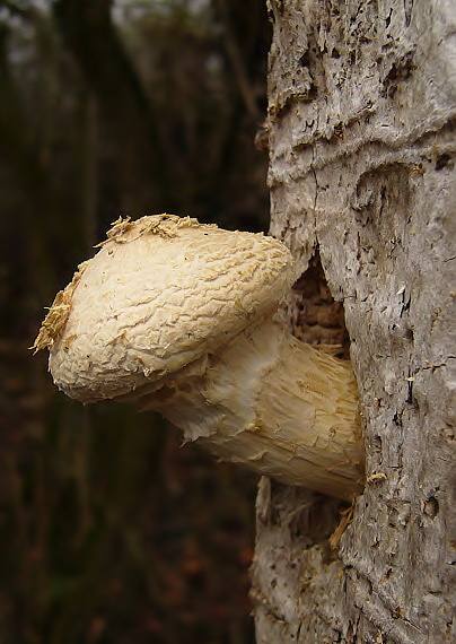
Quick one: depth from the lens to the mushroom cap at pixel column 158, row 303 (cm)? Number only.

25.7

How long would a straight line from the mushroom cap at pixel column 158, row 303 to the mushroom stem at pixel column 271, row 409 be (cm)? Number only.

5.5

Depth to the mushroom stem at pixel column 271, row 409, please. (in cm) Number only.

28.8

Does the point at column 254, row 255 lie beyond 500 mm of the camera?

No

